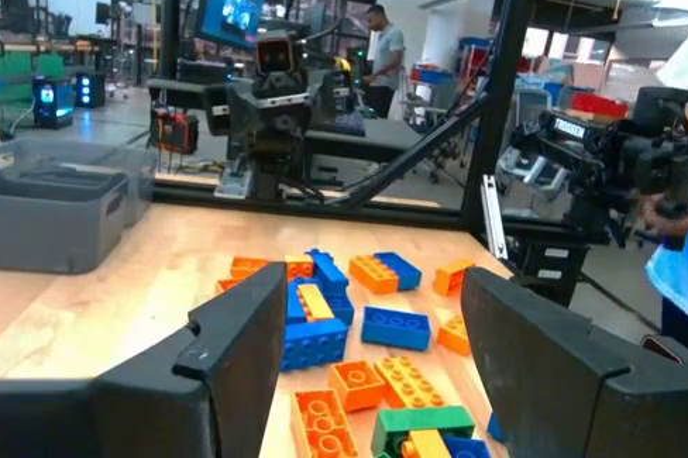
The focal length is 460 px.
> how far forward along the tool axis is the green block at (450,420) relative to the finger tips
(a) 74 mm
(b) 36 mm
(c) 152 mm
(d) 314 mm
(c)
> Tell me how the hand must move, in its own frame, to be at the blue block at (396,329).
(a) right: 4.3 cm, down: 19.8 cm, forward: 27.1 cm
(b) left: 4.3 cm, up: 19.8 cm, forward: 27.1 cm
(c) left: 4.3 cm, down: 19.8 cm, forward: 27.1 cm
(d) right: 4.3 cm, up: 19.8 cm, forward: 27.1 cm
(a)
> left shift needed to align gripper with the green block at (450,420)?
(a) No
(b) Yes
(a)
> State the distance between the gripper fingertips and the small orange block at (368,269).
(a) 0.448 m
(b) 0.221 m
(a)
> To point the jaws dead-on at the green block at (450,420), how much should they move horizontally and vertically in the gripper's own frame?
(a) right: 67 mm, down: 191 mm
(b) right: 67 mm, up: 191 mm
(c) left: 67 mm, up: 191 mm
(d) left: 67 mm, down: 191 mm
(a)
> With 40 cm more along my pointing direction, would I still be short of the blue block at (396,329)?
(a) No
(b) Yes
(a)
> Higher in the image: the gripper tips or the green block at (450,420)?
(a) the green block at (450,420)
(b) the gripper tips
(b)
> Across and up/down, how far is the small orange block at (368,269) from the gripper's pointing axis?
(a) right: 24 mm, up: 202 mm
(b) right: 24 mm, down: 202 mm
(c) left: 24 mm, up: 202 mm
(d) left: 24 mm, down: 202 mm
(b)
